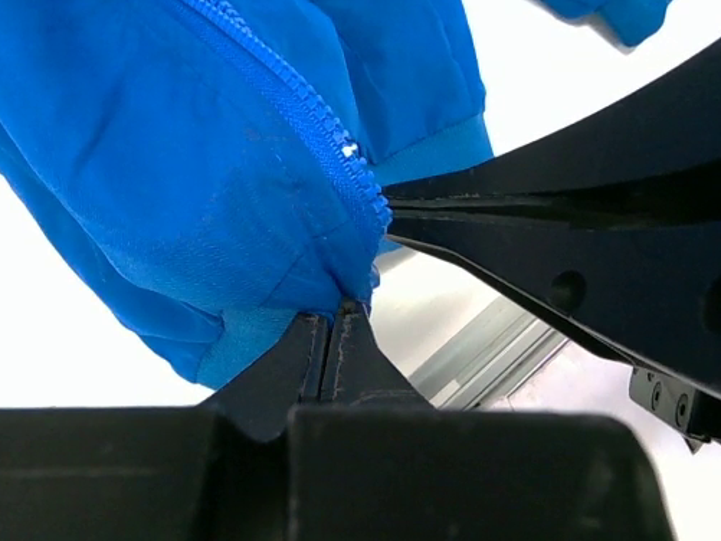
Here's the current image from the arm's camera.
Pick the nearer of the zipper teeth at x=291, y=84 and the surface at x=563, y=215. Answer in JSON. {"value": "surface at x=563, y=215"}
does the camera sit more than 0.09 m from the surface at x=81, y=190
Answer in JSON. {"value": true}
Quick one: depth of the surface at x=376, y=403? (in meters) Answer in JSON. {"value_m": 0.081}
How far from the camera would you say the surface at x=292, y=197 is? (in meters) Answer in JSON. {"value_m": 0.135}
the depth at the surface at x=254, y=88? (in meters) Answer in JSON. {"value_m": 0.134}
Let me check the distance from the surface at x=376, y=403 to the zipper teeth at x=291, y=84. (in meters) Answer in JSON. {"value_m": 0.081}
How far does the camera sit from the surface at x=705, y=78? (in meters) Answer in JSON. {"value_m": 0.077}
What is the distance between the surface at x=292, y=197 and the surface at x=254, y=88, measured point to point? (in meters) Answer in JSON. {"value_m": 0.028}
